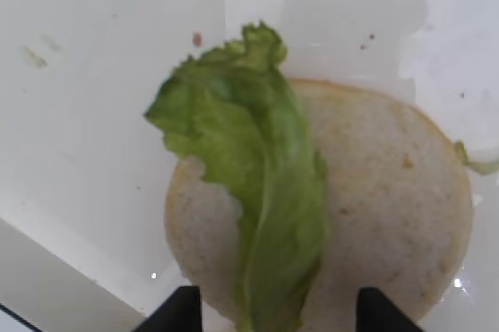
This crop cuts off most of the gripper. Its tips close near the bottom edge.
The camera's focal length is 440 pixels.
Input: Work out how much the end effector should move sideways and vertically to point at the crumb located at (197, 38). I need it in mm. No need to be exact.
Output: 24 to the left and 72 up
